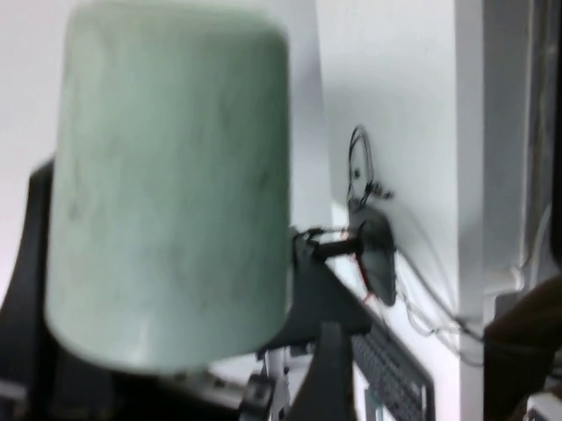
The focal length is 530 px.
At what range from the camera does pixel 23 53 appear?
777 millimetres

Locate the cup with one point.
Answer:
[168,194]

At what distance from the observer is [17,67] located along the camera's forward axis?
780mm

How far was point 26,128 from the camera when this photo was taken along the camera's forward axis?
79.6cm

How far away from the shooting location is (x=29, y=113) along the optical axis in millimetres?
793
